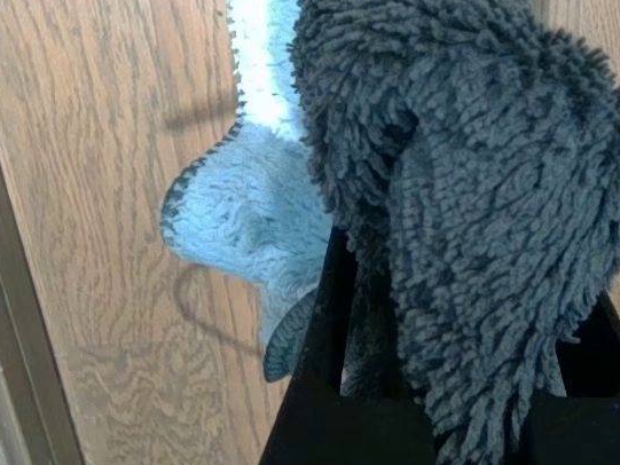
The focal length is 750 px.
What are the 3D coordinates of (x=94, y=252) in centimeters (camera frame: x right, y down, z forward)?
(-15.8, 1.4, 57.7)

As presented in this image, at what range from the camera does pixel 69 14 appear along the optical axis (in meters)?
0.498

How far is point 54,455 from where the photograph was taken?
0.631 metres

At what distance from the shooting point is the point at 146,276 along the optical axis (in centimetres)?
58.0

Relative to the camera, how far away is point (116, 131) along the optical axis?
0.531 metres

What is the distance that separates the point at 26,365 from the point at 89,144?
18.1 centimetres

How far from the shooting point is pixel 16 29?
1.664 feet

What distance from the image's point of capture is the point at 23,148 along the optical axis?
0.547 meters

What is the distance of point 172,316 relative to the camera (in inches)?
23.37

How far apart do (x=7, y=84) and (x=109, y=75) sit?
7.2 cm

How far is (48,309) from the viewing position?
608 mm

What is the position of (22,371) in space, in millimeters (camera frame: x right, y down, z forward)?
(-212, 104, 585)
